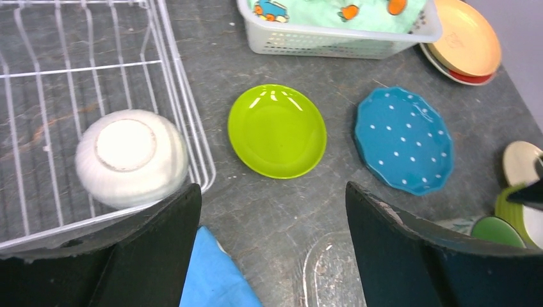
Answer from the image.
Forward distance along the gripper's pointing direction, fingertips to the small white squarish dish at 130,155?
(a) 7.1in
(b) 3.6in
b
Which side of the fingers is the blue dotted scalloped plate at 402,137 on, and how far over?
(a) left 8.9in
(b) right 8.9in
b
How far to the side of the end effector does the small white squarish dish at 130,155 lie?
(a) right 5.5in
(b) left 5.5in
b
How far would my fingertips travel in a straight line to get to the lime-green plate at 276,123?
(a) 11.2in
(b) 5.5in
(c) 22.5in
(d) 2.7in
a
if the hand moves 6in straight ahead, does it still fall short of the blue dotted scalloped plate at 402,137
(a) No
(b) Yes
b
